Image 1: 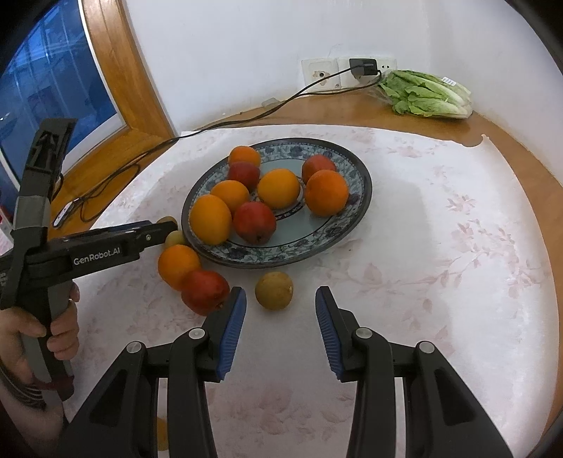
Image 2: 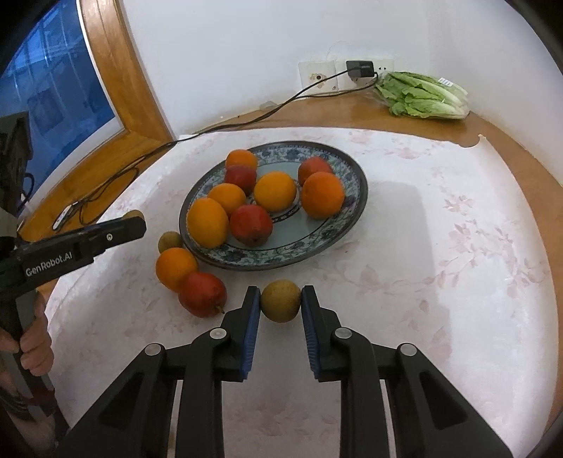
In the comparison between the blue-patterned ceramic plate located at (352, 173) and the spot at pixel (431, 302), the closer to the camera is the spot at pixel (431, 302).
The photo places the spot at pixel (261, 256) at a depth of 15.7 cm.
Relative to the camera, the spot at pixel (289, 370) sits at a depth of 11.0 cm.
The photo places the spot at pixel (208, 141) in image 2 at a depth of 36.3 cm.
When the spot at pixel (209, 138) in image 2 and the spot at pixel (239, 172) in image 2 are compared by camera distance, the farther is the spot at pixel (209, 138) in image 2.
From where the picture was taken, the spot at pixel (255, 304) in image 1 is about 14.2 cm away.
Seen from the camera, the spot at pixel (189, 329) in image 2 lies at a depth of 13.7 cm.
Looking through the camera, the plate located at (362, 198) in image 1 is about 16.3 cm away.
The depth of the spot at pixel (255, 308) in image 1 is 14.0 cm.
